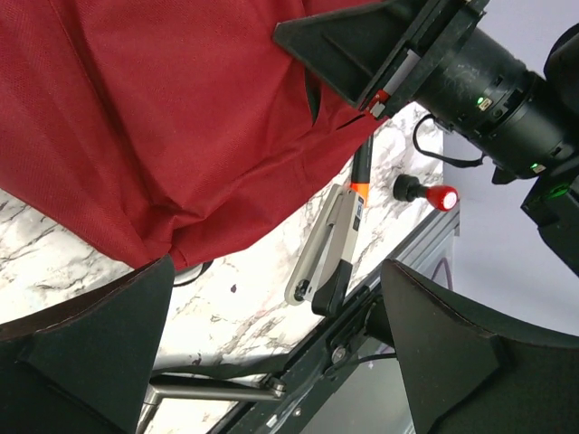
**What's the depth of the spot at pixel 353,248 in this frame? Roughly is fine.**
41 centimeters

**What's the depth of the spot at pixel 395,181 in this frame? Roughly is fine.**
53 centimeters

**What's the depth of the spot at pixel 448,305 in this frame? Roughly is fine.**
9 centimeters

